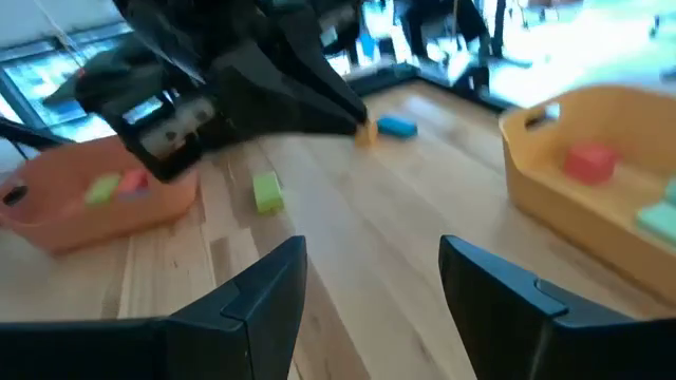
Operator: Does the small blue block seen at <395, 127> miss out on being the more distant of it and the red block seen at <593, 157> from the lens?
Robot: No.
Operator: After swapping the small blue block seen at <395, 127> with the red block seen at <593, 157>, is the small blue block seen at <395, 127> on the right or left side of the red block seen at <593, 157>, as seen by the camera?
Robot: Right.
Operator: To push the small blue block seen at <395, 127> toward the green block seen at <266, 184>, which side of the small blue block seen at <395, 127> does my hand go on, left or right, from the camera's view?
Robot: Right.
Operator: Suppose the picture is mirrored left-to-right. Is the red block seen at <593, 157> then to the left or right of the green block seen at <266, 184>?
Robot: Left.
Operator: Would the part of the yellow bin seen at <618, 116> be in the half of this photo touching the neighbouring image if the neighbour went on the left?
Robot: No.
